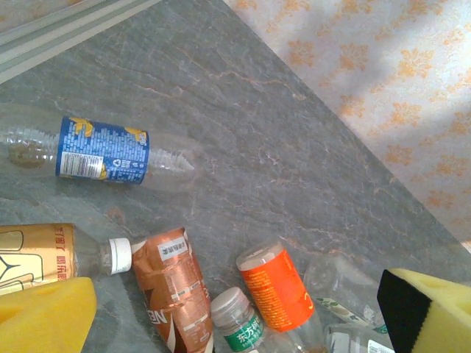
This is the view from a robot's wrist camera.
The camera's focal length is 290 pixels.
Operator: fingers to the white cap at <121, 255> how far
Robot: 18.3 centimeters
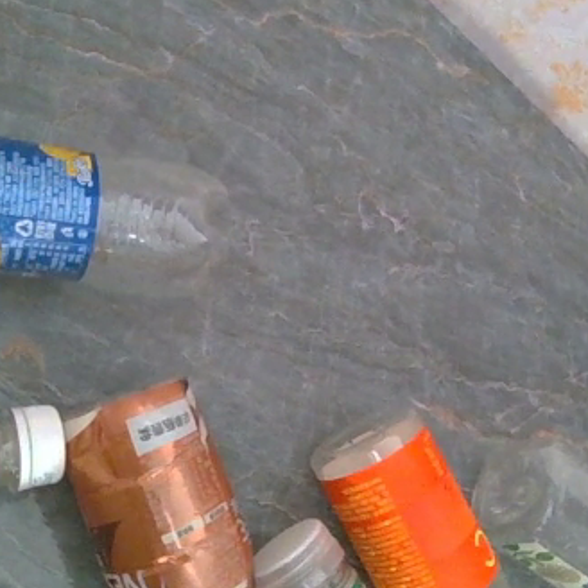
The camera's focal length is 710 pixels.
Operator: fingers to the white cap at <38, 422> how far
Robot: 19.1 centimeters
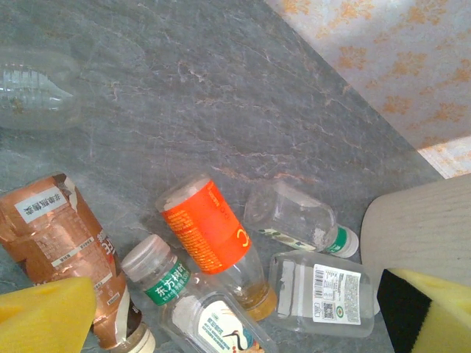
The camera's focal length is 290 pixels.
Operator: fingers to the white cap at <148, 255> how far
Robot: 16.1 centimeters
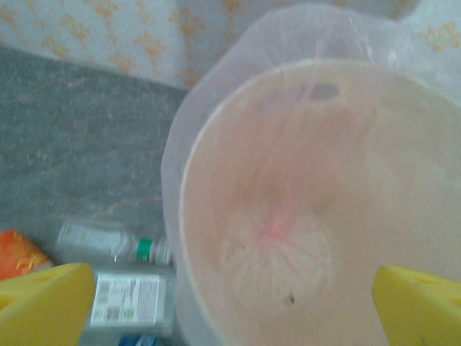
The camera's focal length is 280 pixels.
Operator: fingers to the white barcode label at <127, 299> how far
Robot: 34.8 centimeters
